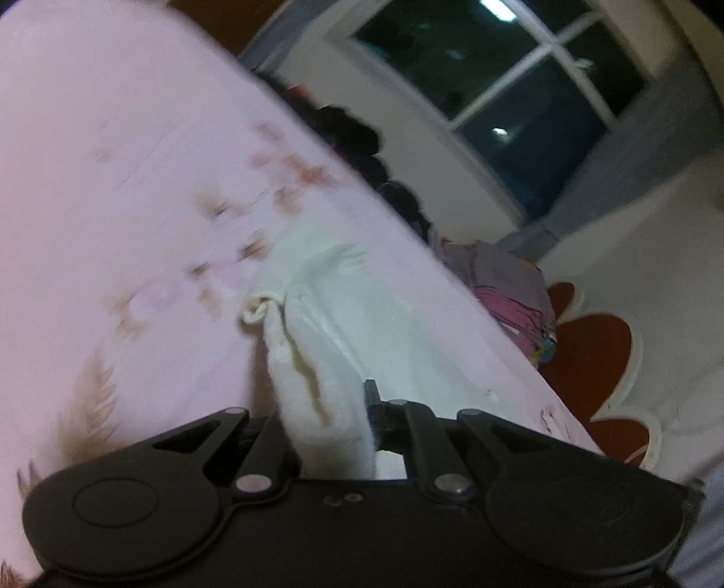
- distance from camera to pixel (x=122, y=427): 10.6 cm.
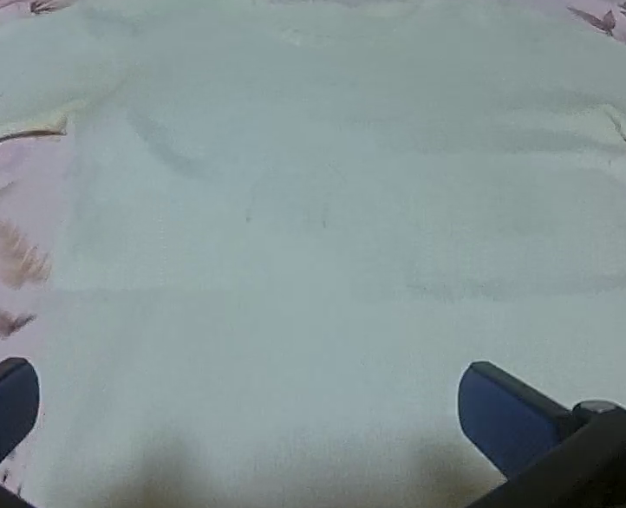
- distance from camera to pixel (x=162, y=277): 31.8 cm.
